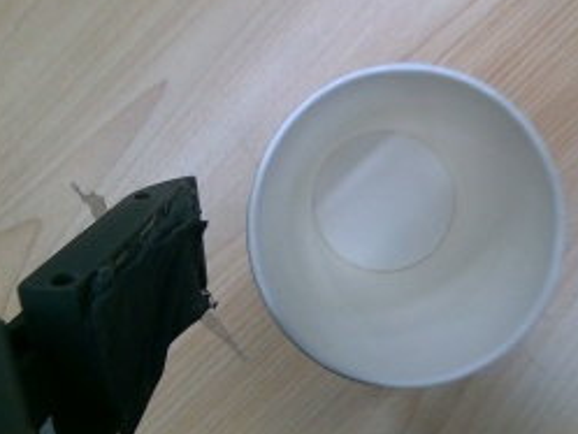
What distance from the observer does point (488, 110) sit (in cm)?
11.2

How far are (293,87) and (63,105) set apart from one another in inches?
3.47

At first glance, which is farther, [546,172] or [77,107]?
[77,107]

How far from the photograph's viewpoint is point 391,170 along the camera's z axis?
18.5cm

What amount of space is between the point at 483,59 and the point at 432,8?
27 mm

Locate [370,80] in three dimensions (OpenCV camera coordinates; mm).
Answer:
(19, -32, 116)

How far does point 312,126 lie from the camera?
0.12 m

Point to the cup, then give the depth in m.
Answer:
(407, 223), 0.188 m

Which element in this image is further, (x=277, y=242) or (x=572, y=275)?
(x=572, y=275)

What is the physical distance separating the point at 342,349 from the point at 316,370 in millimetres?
86

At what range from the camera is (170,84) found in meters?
0.20

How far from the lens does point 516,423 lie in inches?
7.62

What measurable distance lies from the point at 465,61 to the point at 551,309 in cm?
10.3

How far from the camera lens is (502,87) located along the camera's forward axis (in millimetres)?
181

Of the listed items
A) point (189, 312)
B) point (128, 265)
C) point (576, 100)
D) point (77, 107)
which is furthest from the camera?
point (77, 107)

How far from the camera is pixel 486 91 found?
0.11m

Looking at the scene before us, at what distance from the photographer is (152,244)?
0.08 meters

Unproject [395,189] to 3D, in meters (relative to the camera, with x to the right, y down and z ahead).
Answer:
(0.040, -0.011, 0.187)
